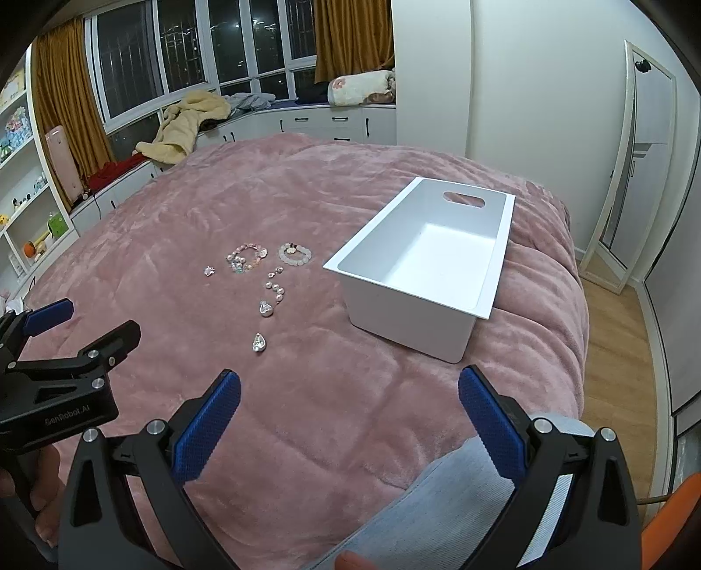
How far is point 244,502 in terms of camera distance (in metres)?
0.211

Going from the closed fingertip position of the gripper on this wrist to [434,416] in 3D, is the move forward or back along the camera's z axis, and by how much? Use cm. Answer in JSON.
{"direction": "forward", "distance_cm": 11.5}

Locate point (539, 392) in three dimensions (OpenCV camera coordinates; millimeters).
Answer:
(202, 108, 221)

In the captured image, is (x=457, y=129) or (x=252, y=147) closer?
(x=252, y=147)

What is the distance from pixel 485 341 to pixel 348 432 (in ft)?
0.629

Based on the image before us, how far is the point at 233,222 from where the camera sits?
573 millimetres

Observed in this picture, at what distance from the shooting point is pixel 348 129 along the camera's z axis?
1669 mm

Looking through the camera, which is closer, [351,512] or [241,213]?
[351,512]

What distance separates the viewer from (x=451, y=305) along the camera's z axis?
0.767 feet

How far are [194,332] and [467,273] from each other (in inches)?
17.67

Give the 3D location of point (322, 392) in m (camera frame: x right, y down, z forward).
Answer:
(-0.032, 0.117, 0.295)

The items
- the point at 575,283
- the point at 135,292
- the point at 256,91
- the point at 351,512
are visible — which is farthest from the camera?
the point at 256,91

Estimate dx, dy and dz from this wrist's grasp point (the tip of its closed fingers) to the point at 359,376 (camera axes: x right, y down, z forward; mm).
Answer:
(9, 62, 172)

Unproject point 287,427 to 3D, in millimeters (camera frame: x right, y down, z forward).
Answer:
(-72, 155, 274)

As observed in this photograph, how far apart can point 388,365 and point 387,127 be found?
169.1cm

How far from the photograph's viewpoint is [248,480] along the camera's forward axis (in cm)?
23.0

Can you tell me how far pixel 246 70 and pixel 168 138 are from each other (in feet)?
4.828

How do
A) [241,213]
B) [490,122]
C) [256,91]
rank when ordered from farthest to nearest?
[256,91] → [490,122] → [241,213]

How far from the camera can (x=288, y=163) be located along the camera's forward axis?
77.3cm

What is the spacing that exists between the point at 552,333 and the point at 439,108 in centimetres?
122.7

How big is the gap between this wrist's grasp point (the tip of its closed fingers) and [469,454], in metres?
0.126

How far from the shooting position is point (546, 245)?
1.354ft

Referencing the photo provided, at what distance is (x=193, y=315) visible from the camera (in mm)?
403

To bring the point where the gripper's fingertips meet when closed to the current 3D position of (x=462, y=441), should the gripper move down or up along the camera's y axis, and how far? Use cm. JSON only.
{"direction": "down", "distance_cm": 11.2}

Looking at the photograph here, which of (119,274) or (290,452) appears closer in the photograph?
(290,452)

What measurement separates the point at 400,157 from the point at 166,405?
83.6cm

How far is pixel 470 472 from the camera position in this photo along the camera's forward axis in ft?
0.482
